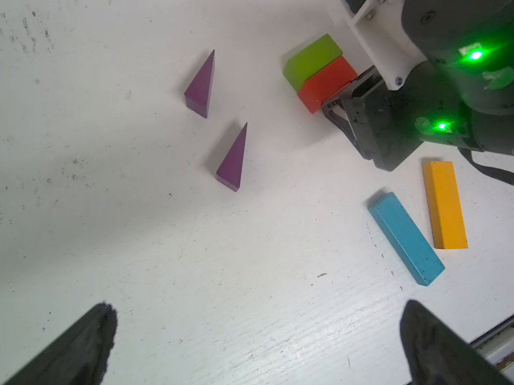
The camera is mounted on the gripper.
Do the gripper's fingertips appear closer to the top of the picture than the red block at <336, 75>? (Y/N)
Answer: N
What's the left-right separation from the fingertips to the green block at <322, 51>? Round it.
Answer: right: 3 in
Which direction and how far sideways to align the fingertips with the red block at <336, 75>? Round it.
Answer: right: 3 in
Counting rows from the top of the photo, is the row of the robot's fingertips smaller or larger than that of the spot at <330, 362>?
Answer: smaller
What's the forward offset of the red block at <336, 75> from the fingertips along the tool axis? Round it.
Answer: ~10 in
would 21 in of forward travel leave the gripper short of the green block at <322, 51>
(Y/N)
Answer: N
